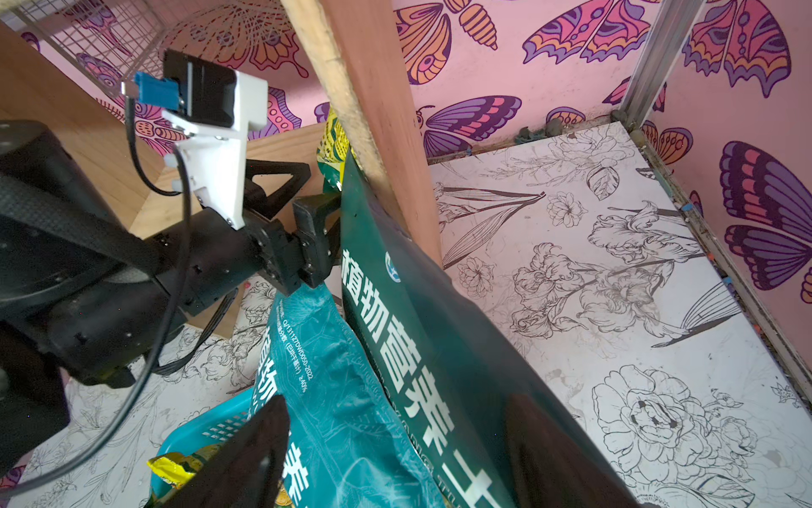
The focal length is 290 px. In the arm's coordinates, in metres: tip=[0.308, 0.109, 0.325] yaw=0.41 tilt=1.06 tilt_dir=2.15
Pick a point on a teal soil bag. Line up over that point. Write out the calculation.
Teal soil bag: pixel (348, 461)
Where the gripper would land: (470, 437)
Error right in the image ≈ -0.057 m
Error up in the image ≈ -0.017 m
Image right, in the arm's axes = (cos(yaw), sin(yaw)) = (cos(0.41), sin(0.41)) = (0.917, 0.399)
Image up, in the arm's axes = (-sin(yaw), cos(yaw)) = (-0.399, 0.917)
Move = error right · image right + error up · image up = -0.057 · (0.917, 0.399) + (-0.017) · (-0.399, 0.917) = (-0.045, -0.038) m
Target = tip + move = (0.308, 0.109) + (-0.045, -0.038) = (0.263, 0.071) m
Distance to move = √((-0.045)² + (-0.038)²) = 0.059 m
Lined up already (within 0.02 m)? 0.059 ≥ 0.02, so no
